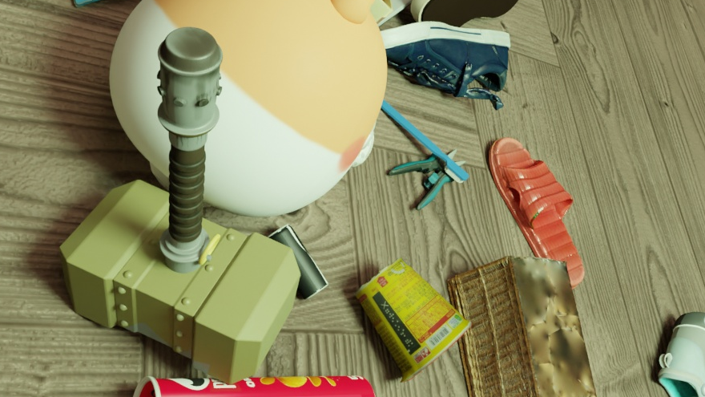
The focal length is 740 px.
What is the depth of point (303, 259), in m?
0.792
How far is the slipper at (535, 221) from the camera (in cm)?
109.8
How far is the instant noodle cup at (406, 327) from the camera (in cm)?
83.7
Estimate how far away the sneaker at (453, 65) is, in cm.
107.8
